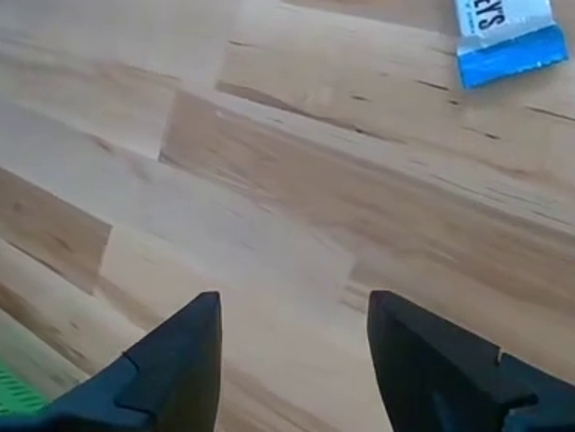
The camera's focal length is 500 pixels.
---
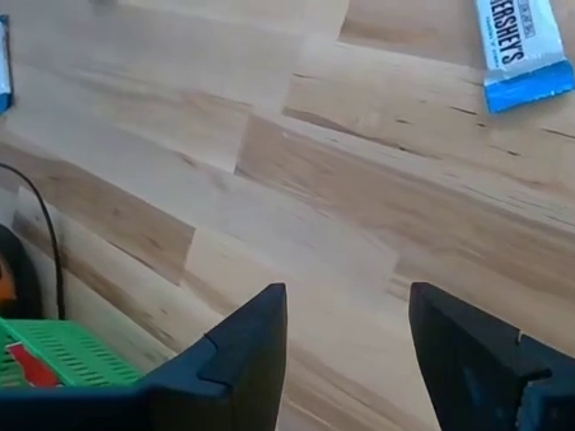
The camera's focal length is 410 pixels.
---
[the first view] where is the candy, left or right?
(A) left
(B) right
B
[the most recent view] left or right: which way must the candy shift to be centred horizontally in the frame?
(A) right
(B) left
B
